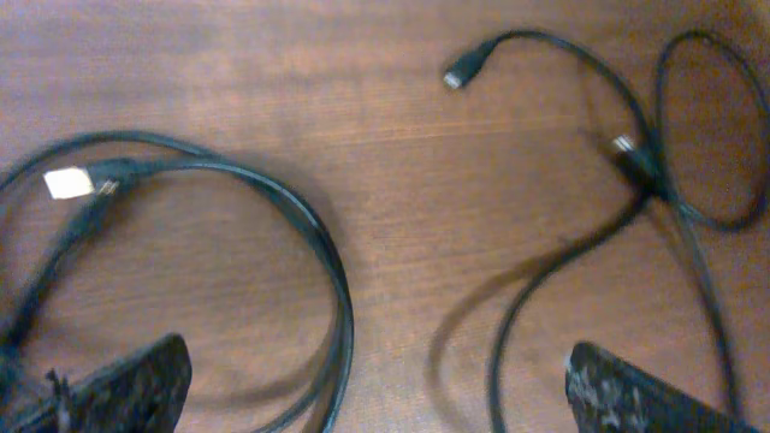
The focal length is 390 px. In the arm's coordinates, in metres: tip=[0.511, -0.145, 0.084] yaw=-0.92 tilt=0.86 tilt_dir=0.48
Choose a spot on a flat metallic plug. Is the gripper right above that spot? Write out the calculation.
Flat metallic plug: at (67, 182)
Going straight down, the gripper lands at: (343, 370)
Error right in the image ≈ -0.134 m
Error up in the image ≈ 0.080 m
Image right, in the arm's axes = (cos(yaw), sin(yaw)) = (cos(-0.92), sin(-0.92)) = (0.606, -0.796)
Image up, in the arm's axes = (-sin(yaw), cos(yaw)) = (0.796, 0.606)
Move = error right · image right + error up · image up = -0.134 · (0.606, -0.796) + 0.080 · (0.796, 0.606) = (-0.018, 0.155) m
Goal = tip + move = (0.511, -0.145) + (-0.018, 0.155) = (0.493, 0.010) m
Length of the move = √((-0.018)² + 0.155²) = 0.156 m
Lined up (within 0.02 m)? 0.156 ≥ 0.02, so no
